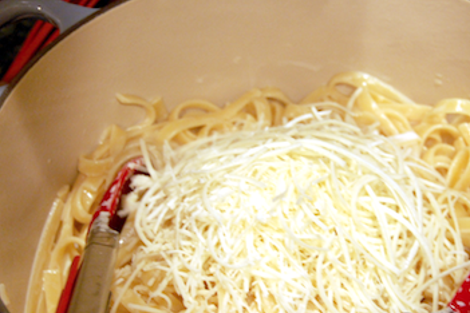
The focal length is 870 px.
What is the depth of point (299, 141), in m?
0.44
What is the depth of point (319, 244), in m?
0.40
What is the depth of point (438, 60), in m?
0.48
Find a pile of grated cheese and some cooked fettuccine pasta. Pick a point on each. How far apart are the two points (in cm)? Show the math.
Pile of grated cheese: pixel (297, 229), depth ~ 40.0 cm
Cooked fettuccine pasta: pixel (311, 233), depth ~ 40.0 cm
Gap across the image ~ 0.6 cm
Depth gap = 40.0 - 40.0 = 0.0 cm
Straight-line distance = sqrt(gap across the image**2 + depth gap**2) = sqrt(0.6**2 + 0.0**2) = 0.6 cm
